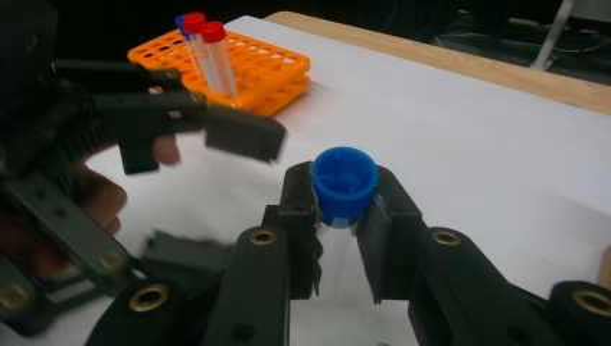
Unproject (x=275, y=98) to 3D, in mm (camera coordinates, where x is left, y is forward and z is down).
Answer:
(33, 358, -84)

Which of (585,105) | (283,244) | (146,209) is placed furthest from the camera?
(585,105)

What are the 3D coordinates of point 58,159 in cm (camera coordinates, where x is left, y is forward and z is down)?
(10.2, 12.8, -0.5)

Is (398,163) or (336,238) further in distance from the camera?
(398,163)

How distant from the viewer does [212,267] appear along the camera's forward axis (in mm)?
82

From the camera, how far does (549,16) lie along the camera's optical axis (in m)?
1.665

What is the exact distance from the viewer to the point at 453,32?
1.805 m

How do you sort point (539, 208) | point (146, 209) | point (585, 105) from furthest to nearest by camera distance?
1. point (585, 105)
2. point (146, 209)
3. point (539, 208)

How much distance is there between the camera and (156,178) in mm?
318

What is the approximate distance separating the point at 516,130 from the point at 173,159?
31.8cm

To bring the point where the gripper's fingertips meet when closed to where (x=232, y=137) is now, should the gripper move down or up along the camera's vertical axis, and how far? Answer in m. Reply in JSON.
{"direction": "up", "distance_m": 0.024}

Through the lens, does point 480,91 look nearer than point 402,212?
No

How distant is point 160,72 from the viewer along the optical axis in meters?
0.163

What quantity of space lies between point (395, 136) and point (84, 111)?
0.268m

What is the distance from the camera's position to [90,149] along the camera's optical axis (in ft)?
0.459

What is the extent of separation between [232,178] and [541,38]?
2021 millimetres

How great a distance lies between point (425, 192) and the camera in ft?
0.884

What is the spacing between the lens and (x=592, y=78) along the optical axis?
136.1cm

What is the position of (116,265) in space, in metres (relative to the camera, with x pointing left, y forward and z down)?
(0.059, 0.096, 0.029)

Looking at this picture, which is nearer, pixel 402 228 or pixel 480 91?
pixel 402 228

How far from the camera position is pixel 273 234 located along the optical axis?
0.234 ft

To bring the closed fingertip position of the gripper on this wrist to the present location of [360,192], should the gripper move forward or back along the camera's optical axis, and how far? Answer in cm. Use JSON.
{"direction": "back", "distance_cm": 2.9}

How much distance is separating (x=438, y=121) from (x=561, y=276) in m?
0.177

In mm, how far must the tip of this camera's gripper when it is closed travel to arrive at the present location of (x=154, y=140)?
100

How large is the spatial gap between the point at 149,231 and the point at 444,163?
273 mm

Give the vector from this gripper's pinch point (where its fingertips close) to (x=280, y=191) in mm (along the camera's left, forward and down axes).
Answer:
(31, 176, 10)

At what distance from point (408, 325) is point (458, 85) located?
0.960 ft
